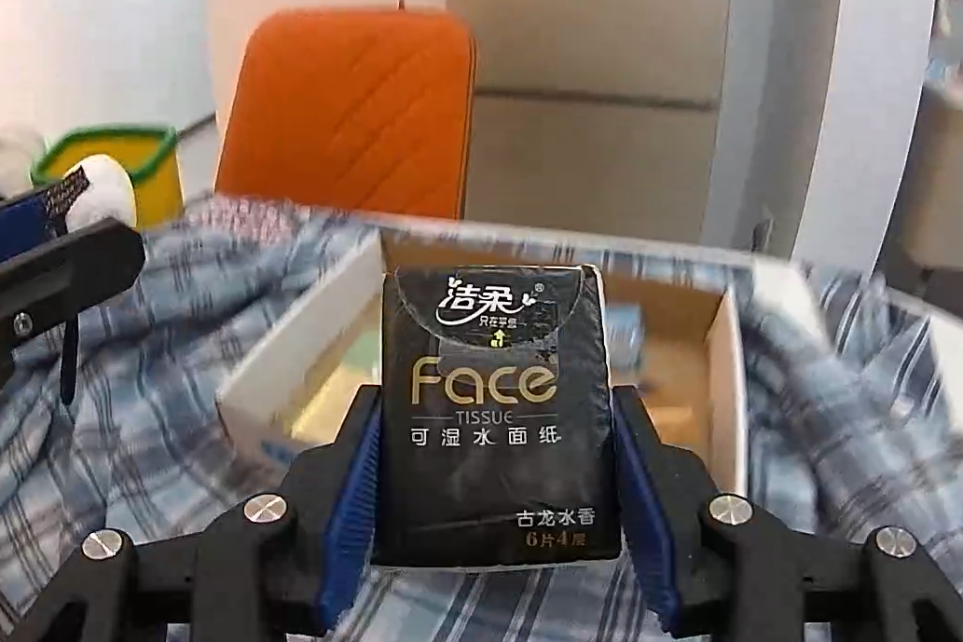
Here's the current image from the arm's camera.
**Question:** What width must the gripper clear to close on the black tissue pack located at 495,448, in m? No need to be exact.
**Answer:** 0.04 m.

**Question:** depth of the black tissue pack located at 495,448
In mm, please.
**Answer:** 103 mm.

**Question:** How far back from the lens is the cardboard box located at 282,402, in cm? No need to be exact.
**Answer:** 29 cm.

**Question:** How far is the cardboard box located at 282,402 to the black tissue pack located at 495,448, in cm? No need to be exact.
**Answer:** 23 cm.

